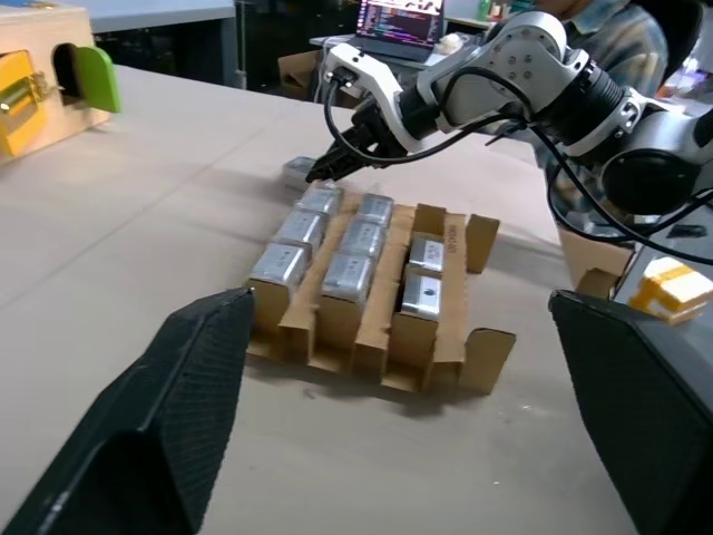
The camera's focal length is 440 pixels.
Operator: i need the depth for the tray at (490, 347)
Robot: about 244 millimeters
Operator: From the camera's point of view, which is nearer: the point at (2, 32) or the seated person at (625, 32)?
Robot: the point at (2, 32)
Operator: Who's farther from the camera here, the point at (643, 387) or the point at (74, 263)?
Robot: the point at (74, 263)
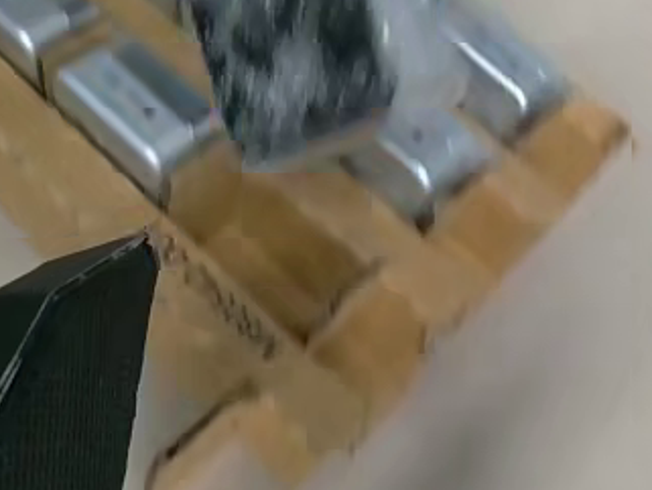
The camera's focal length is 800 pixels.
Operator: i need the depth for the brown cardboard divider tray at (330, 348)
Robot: about 198 millimeters
